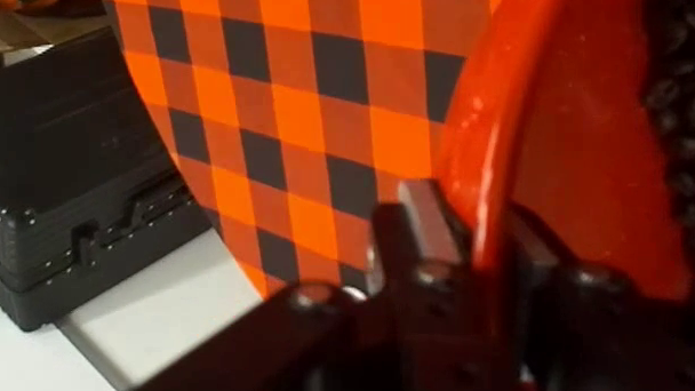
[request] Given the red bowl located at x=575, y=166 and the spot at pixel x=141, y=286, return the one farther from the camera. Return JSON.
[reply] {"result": "spot at pixel x=141, y=286"}
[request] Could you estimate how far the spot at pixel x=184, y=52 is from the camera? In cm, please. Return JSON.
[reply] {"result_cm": 60.0}
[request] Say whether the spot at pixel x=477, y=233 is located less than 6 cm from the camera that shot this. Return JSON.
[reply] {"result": false}
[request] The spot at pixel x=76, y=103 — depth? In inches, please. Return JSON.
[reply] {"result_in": 60.5}
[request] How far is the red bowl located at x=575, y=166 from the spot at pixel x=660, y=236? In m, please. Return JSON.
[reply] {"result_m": 0.030}
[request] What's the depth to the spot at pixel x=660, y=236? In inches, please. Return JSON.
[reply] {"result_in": 8.6}
